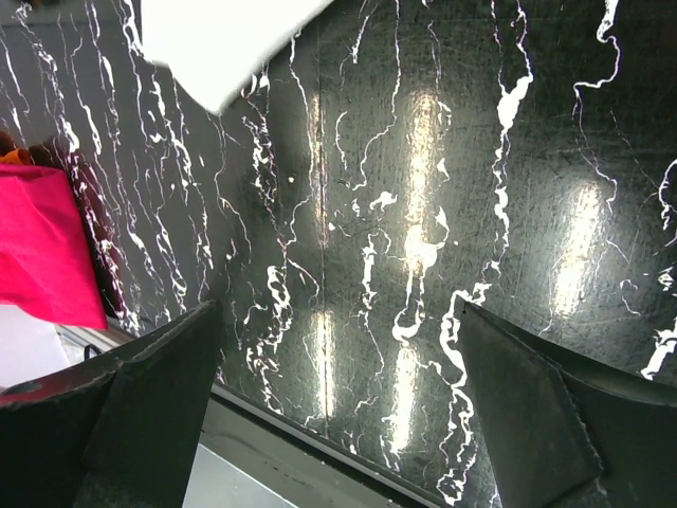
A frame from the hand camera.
farthest of the surface at [355, 58] and the surface at [133, 357]: the surface at [355, 58]
farthest of the white shirt at pixel [217, 42] and the surface at [270, 458]: the surface at [270, 458]
farthest of the surface at [284, 169] and the surface at [24, 73]: the surface at [24, 73]
farthest of the surface at [561, 39] and the surface at [224, 410]: the surface at [224, 410]
d(the surface at [284, 169], the white shirt at pixel [217, 42]): 3.9 inches
range the surface at [270, 458] to the surface at [561, 39]: 21.1 inches
